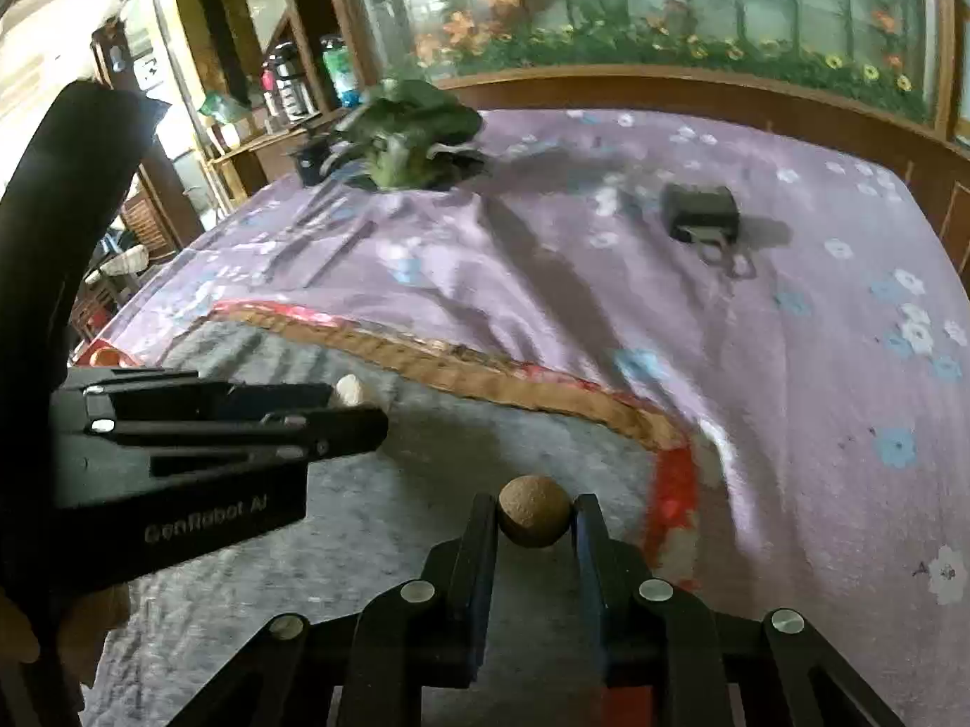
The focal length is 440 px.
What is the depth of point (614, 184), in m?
0.319
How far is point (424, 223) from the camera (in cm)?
31.6
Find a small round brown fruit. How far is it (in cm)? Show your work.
Pixel: (533, 506)
Endpoints: (534, 548), (536, 475)
Size in pixels = sqrt((536 - 534)^2 + (548 - 475)^2) = 73 px
Physical size: about 2.0 cm
Depth = focal length * physical size / size in pixels = 440 * 2.0 / 73 = 12.1 cm
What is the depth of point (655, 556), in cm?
12.5
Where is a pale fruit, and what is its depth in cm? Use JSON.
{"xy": [348, 390], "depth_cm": 16.8}
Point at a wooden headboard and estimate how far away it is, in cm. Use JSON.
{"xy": [734, 96], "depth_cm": 80.7}
